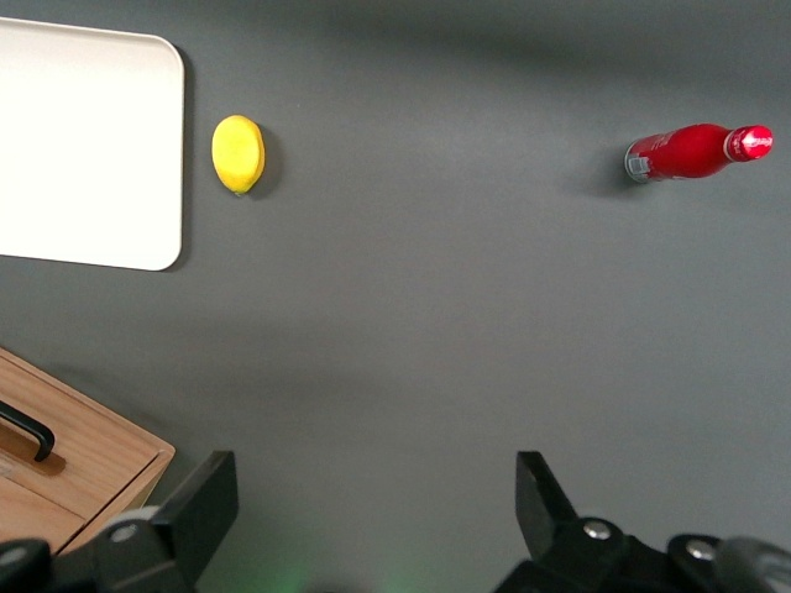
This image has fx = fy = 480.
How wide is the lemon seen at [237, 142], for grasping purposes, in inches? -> 2.3 inches
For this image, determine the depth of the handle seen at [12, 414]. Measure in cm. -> 49.0 centimeters
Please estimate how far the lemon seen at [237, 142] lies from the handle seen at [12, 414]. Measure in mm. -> 371 millimeters
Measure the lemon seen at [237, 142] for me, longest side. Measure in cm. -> 8.5 centimeters
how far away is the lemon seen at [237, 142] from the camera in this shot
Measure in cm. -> 53.1 centimeters
